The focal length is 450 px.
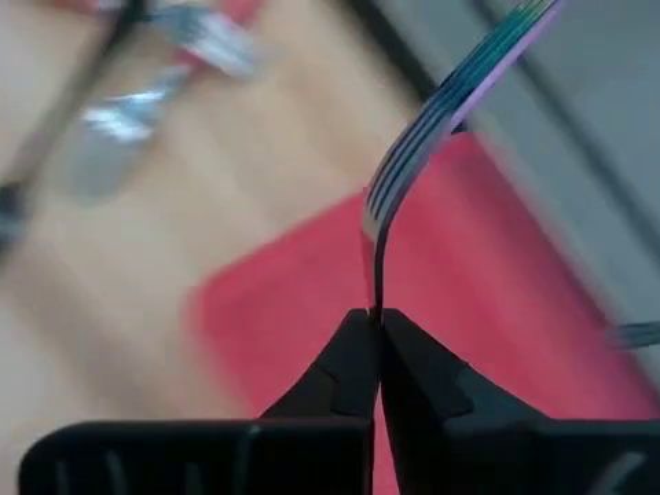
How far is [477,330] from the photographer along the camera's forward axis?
300 mm

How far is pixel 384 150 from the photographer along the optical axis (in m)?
0.307

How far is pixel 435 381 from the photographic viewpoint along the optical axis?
68 mm

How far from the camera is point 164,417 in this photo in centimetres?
24.4

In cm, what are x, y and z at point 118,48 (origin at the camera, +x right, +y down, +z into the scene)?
(-12.8, -12.0, 27.1)

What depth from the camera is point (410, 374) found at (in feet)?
0.241

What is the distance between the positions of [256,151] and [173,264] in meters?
0.087

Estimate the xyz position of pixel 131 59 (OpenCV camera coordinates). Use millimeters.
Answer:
(-122, -115, 275)

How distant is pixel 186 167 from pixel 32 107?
0.090 m

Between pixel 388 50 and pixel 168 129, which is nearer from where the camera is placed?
pixel 168 129

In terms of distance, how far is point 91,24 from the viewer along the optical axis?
27.3 centimetres

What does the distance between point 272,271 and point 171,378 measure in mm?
83

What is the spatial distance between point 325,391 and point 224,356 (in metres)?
0.206

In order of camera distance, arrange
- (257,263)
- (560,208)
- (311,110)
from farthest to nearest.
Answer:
1. (560,208)
2. (311,110)
3. (257,263)

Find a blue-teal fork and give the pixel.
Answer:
(442, 113)

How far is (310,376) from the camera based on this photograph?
7.1 centimetres

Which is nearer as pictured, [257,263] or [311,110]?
[257,263]

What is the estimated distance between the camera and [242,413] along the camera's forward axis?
0.833 feet
